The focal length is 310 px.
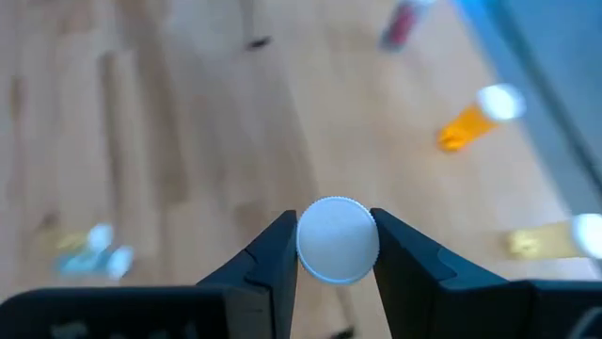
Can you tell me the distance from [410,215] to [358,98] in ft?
0.35

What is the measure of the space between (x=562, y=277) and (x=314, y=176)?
204 millimetres

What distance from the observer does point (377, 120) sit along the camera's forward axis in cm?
25.6

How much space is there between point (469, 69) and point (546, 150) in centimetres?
156.3

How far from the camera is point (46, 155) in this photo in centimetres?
35.7

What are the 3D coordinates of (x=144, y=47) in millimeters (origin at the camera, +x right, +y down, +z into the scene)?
(-226, -170, 419)

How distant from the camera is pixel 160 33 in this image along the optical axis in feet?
1.41

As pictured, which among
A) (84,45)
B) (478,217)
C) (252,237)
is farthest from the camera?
(84,45)

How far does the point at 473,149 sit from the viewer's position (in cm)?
25.8

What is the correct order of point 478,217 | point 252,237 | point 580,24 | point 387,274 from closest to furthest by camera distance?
point 387,274, point 478,217, point 252,237, point 580,24

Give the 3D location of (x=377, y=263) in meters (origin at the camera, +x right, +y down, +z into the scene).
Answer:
(0.021, 0.028, 0.091)

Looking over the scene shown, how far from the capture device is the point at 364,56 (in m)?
0.28

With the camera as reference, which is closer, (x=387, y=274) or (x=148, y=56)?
(x=387, y=274)

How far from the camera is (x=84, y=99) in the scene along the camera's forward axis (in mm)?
385

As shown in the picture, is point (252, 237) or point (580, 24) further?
point (580, 24)

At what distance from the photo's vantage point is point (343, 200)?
0.314ft

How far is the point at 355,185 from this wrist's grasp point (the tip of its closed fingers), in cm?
12.9

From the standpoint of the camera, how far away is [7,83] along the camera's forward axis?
37.9 cm

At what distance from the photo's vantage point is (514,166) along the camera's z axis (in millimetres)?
256

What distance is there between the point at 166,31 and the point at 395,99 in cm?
35.0

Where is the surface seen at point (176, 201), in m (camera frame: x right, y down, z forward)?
(-0.155, 0.037, 0.359)

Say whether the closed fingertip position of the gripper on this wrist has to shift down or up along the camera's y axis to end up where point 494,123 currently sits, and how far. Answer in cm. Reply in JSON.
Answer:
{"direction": "up", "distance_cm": 5.0}

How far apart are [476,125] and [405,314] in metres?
0.19

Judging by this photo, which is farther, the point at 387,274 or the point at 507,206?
the point at 507,206

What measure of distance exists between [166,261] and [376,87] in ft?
0.94

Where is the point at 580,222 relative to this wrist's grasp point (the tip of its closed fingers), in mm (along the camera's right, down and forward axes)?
(151, 12, 69)

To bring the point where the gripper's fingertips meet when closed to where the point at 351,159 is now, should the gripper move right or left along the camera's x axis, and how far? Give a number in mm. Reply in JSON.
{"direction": "right", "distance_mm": 24}
